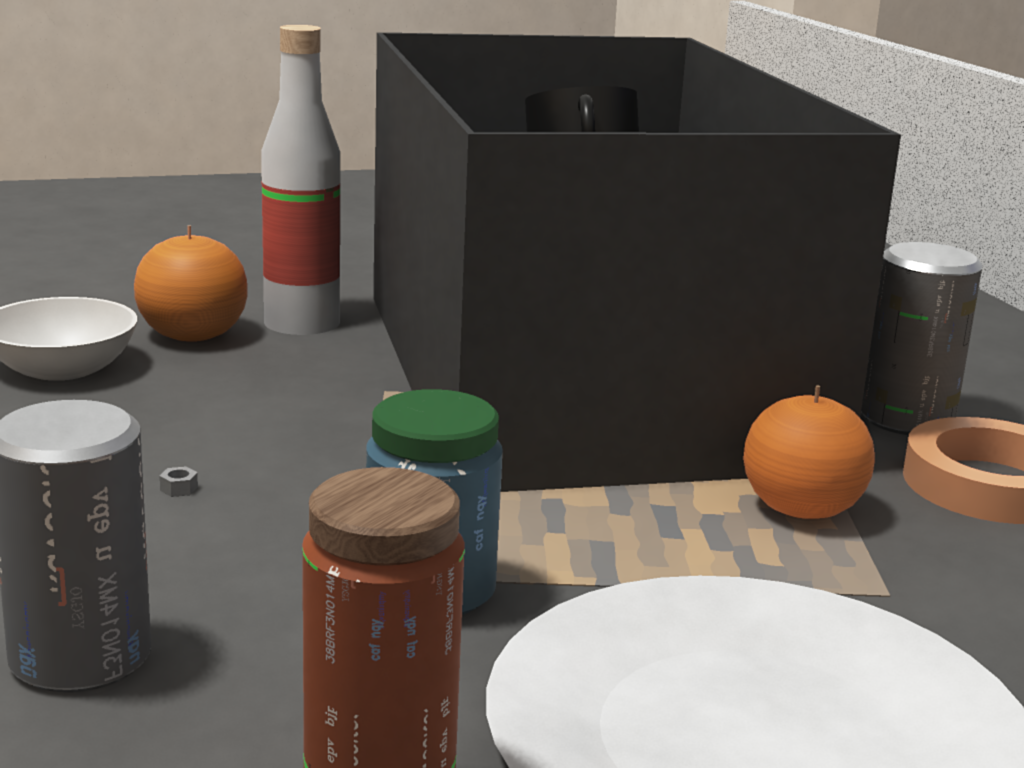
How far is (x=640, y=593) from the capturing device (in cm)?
75.0

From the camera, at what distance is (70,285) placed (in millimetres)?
1223

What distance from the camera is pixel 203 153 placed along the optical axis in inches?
145.43

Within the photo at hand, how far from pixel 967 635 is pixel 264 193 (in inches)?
24.33

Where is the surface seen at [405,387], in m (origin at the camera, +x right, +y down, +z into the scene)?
(-0.076, 0.003, 1.043)

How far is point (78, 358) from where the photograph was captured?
99.7 centimetres

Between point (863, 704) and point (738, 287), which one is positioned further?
point (738, 287)

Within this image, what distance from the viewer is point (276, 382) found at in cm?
104.1

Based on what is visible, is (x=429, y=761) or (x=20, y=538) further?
(x=20, y=538)

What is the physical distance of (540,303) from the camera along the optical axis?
848 millimetres

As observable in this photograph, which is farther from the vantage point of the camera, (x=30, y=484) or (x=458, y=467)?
(x=458, y=467)

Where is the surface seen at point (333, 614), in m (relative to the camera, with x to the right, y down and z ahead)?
(-0.066, 0.085, 0.538)

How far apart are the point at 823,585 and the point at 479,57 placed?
55.9cm

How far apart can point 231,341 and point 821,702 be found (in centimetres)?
59.0

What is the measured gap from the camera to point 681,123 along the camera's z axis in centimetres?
121.9

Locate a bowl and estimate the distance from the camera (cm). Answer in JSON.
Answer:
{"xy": [63, 330], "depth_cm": 107.8}

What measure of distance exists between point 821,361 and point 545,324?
0.593 ft

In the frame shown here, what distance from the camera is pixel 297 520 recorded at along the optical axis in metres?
0.842

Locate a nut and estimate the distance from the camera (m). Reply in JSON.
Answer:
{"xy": [178, 481], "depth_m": 0.860}
